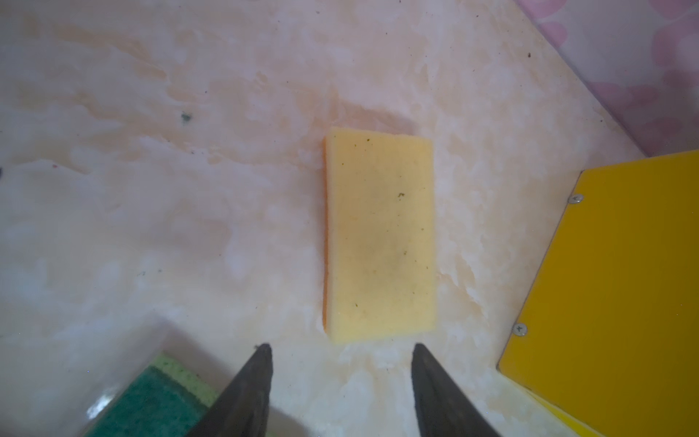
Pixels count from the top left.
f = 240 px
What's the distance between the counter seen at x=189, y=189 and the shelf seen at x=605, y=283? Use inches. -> Approximately 10.9in.
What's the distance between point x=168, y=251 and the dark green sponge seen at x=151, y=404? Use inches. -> Approximately 2.5in.
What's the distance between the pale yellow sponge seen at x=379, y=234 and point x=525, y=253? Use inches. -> Approximately 6.1in.
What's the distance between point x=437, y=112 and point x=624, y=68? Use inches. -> Approximately 9.3in.
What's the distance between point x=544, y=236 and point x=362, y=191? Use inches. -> Approximately 7.5in.
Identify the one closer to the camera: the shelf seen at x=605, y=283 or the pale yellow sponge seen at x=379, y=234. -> The pale yellow sponge.
